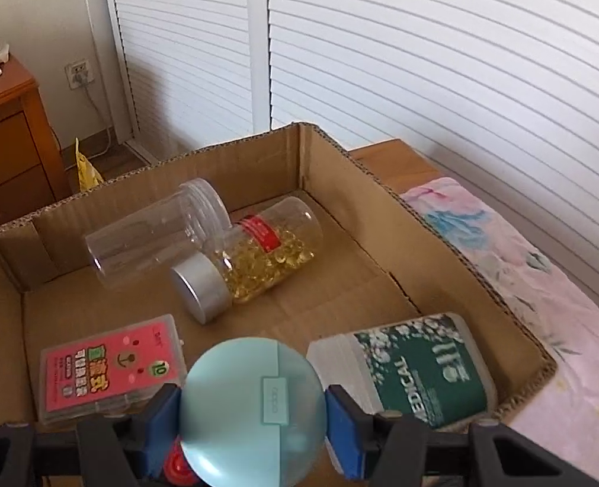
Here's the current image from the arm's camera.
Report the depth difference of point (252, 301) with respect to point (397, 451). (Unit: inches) 7.7 in
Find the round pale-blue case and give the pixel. (253, 416)
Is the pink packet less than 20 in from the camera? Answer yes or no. yes
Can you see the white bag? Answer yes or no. no
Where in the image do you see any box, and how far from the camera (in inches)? (356, 190), 11.7 in
